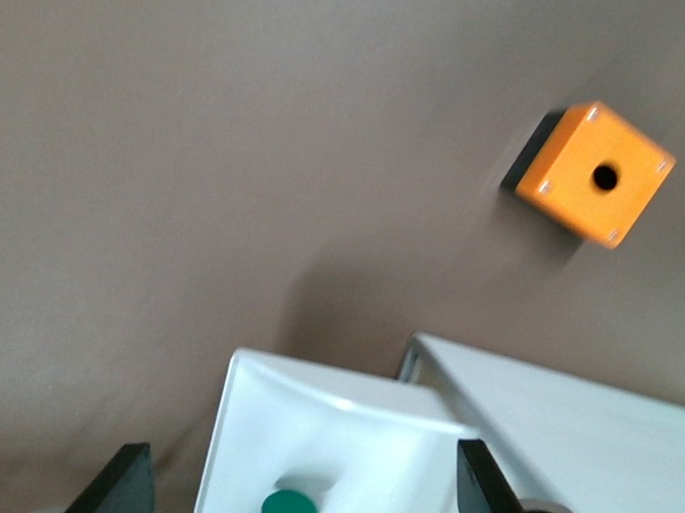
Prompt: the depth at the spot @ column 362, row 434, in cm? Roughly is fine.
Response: about 36 cm

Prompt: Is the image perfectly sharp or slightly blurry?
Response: blurry

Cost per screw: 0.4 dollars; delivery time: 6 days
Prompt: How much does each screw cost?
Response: 0.4 dollars

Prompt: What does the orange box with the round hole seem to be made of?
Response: plastic, with metal-looking screws

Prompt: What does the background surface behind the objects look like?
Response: a plain brownish-grey surface

